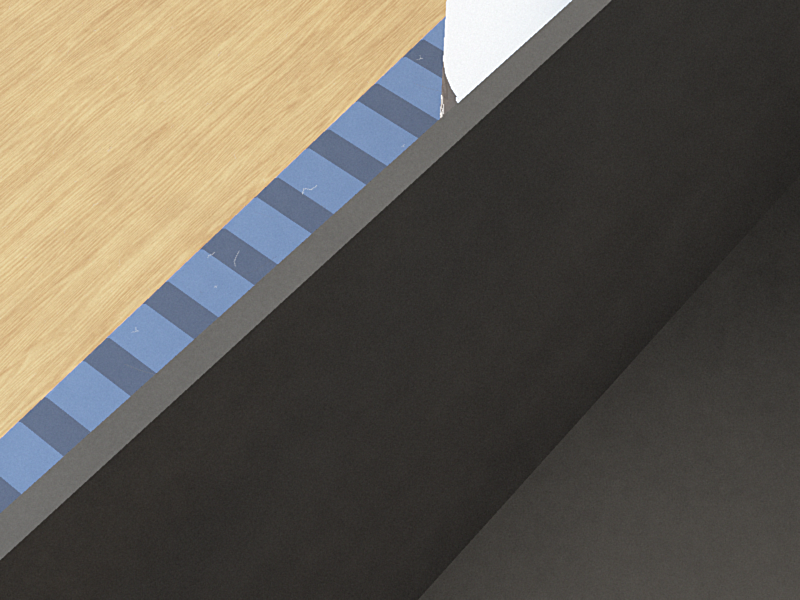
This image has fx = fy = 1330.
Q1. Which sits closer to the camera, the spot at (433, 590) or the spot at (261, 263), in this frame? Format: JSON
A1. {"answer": "spot at (433, 590)"}

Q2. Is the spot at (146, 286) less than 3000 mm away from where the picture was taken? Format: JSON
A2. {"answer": true}

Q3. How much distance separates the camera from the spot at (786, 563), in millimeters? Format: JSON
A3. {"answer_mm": 409}

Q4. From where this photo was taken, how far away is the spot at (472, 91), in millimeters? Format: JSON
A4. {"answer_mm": 225}

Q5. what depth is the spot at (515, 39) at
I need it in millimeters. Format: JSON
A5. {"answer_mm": 332}

